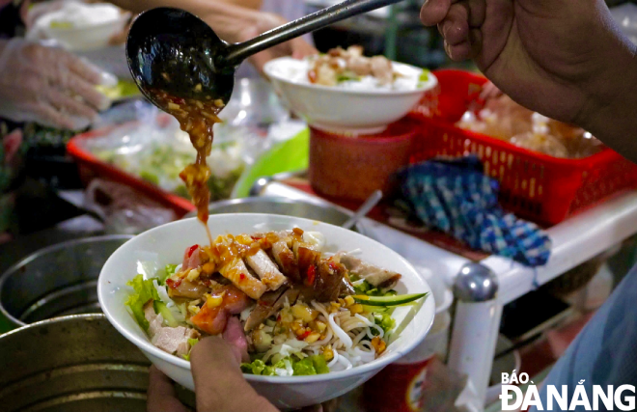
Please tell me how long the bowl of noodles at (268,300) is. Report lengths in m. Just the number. 0.234
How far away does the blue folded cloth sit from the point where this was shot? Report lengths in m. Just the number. 0.777
